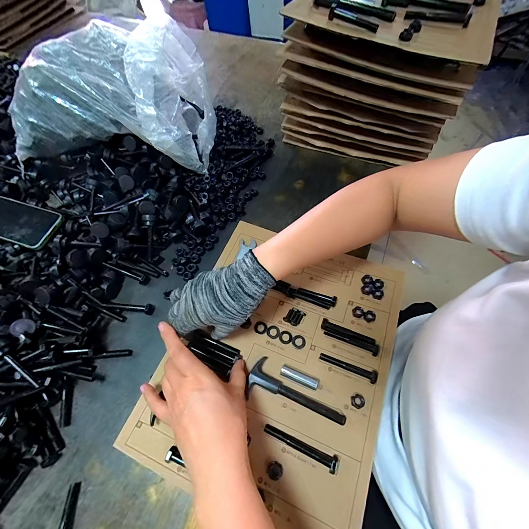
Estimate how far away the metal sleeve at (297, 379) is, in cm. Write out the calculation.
Edges: (280, 368), (318, 386)
Real span ≈ 5.7 cm
Apparent span = sqrt((318 - 280)^2 + (386 - 368)^2) = 42 px
Focal length ≈ 250 px
Distance from the camera = focal length * real span / apparent span = 250 * 5.7 / 42 = 33.9 cm
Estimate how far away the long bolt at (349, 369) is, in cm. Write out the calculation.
Edges: (320, 353), (377, 379)
Real span ≈ 8.5 cm
Apparent span = sqrt((377 - 320)^2 + (379 - 353)^2) = 63 px
Distance from the camera = focal length * real span / apparent span = 250 * 8.5 / 63 = 33.7 cm
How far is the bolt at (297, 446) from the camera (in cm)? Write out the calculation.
Edges: (266, 424), (337, 468)
Real span ≈ 10.1 cm
Apparent span = sqrt((337 - 266)^2 + (468 - 424)^2) = 84 px
Distance from the camera = focal length * real span / apparent span = 250 * 10.1 / 84 = 30.1 cm
